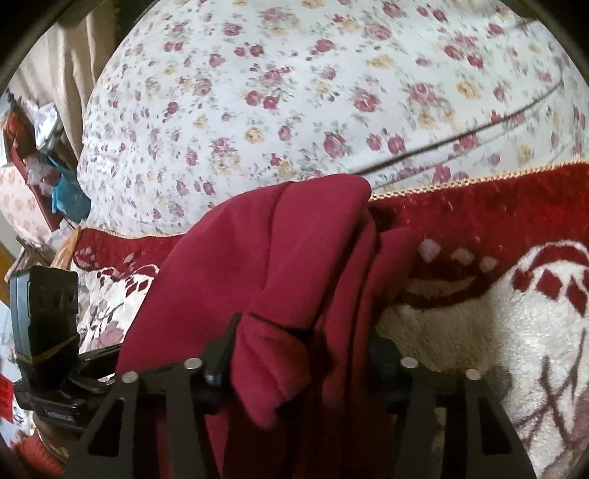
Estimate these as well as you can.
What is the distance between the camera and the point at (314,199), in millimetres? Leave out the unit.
155

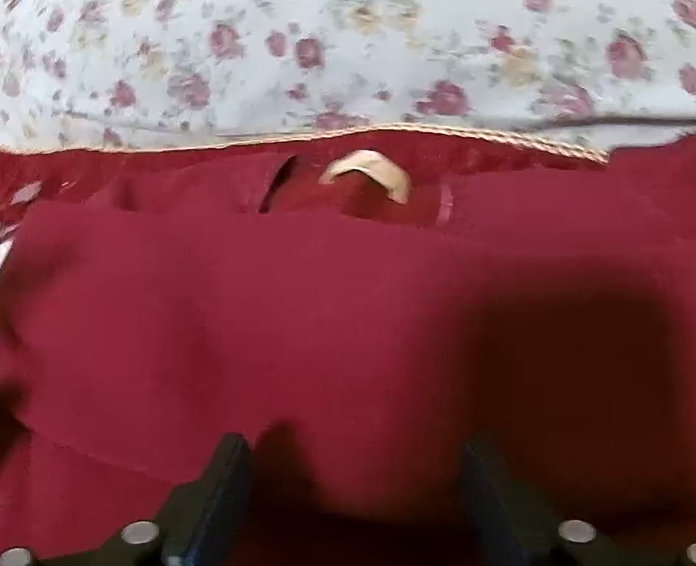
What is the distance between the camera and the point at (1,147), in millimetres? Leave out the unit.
397

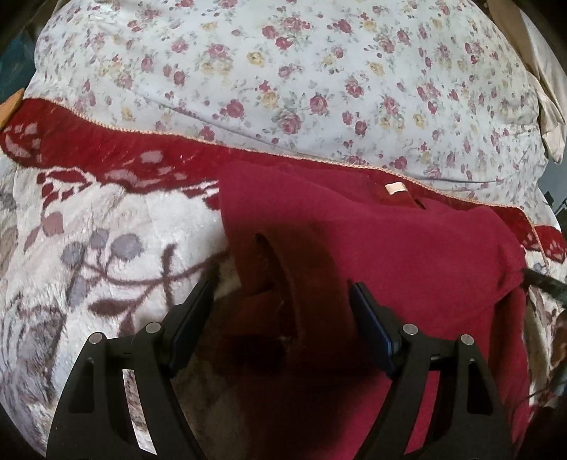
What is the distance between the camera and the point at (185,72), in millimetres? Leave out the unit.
216

